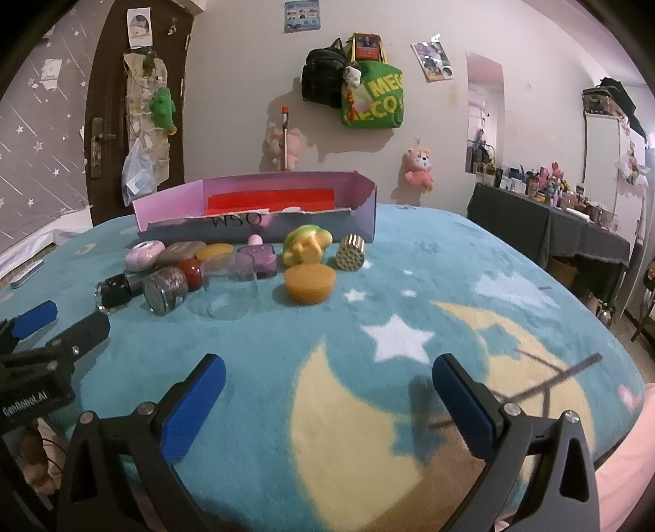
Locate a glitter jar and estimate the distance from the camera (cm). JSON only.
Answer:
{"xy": [168, 289], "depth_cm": 15.3}

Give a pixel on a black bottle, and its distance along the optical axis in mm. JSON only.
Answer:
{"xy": [115, 289], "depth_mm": 151}

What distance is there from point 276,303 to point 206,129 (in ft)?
5.038

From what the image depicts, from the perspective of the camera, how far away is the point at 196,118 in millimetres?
1125

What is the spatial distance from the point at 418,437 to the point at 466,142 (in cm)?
164.7

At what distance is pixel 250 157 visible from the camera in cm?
127.0

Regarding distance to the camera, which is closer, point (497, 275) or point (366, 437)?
point (366, 437)

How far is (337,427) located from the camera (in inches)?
3.61

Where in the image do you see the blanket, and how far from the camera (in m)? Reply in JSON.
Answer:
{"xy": [450, 287], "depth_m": 0.195}

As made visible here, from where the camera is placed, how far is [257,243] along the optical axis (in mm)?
242

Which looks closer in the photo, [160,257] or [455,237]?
[160,257]

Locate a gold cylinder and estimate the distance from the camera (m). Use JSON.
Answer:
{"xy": [350, 252], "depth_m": 0.214}

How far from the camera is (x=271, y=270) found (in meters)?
0.206

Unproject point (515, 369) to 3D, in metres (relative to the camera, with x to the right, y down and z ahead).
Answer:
(0.109, 0.050, 0.109)

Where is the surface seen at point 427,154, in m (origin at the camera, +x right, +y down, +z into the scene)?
(0.562, -0.735, 1.204)

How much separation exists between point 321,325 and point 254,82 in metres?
1.529

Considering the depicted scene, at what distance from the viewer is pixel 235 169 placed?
1.302 metres

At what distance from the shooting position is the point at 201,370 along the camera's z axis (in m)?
0.091

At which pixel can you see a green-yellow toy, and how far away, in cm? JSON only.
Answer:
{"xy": [307, 244], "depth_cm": 20.6}

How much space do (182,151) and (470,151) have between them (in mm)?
1778

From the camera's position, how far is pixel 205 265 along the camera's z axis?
5.99 inches

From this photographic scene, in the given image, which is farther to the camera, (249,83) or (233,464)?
(249,83)

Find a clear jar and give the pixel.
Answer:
(231, 295)
